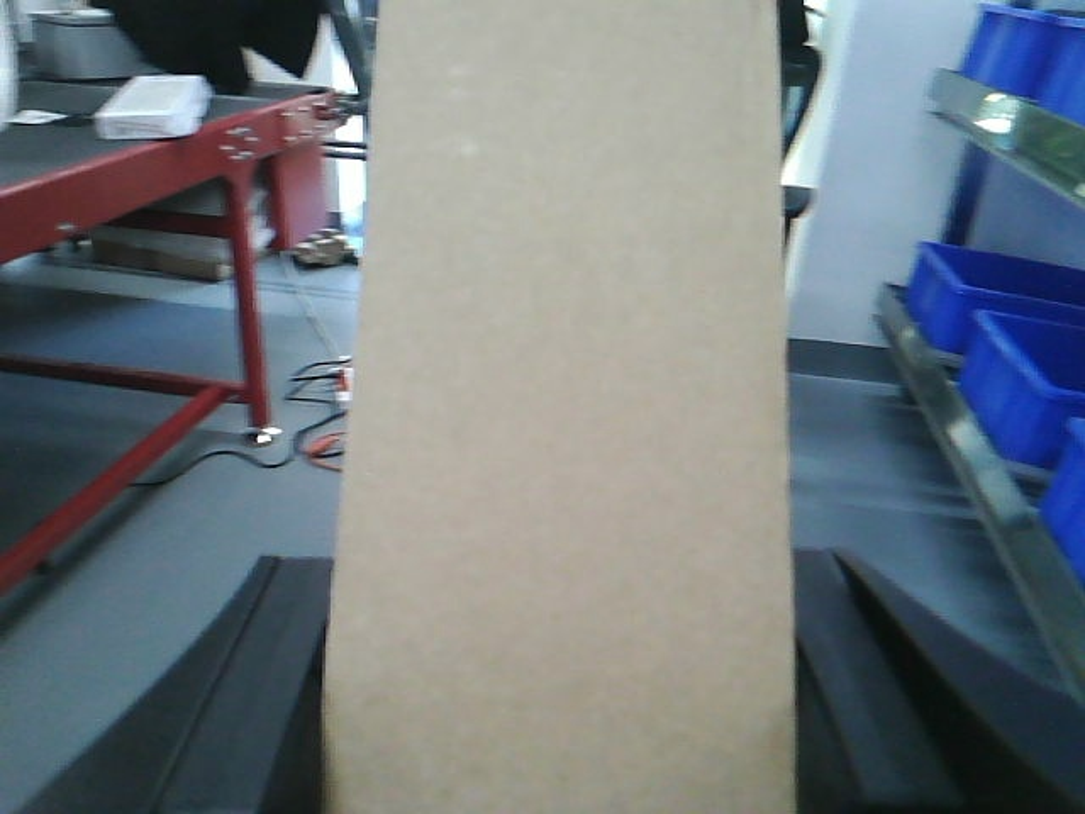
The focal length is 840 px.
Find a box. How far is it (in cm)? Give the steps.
Pixel: (568, 426)
Edges: (355, 406), (787, 406)
Apparent span = 787 − 355 = 432 px
Actual span ≈ 4.3 cm
Distance = focal length × actual span ÷ apparent span = 840 × 4.3 ÷ 432 = 8.4 cm
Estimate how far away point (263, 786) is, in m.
0.066
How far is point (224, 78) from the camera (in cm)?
199.5
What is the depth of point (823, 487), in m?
1.942
